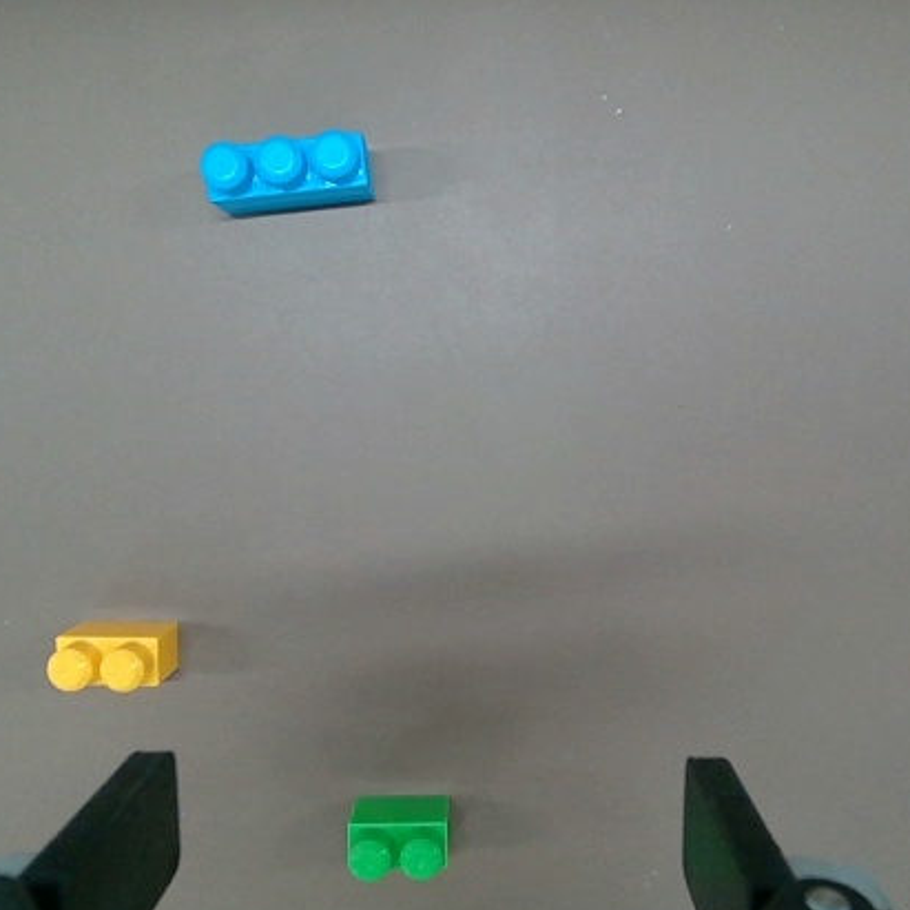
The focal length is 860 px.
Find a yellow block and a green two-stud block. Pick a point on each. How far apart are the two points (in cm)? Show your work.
Yellow block: pixel (125, 656), depth ≈ 50.9 cm
Green two-stud block: pixel (397, 829), depth ≈ 53.5 cm
Difference in the image plane ≈ 19.6 cm
Depth difference = 53.5 - 50.9 = 2.6 cm
Total distance = sqrt(difference in the image plane^2 + depth difference^2) = sqrt(19.6^2 + 2.6^2) = 19.8 cm
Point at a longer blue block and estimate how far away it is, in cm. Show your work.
Location: (277, 173)
Edge pixels: (205, 182), (368, 164)
Size in the image = sqrt((368 - 205)^2 + (182 - 164)^2) = 164 px
Actual size ≈ 9.4 cm
Depth = focal length * actual size / size in the image = 860 * 9.4 / 164 = 49.3 cm
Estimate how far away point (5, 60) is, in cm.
52.9
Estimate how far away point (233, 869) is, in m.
0.57
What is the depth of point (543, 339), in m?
0.55
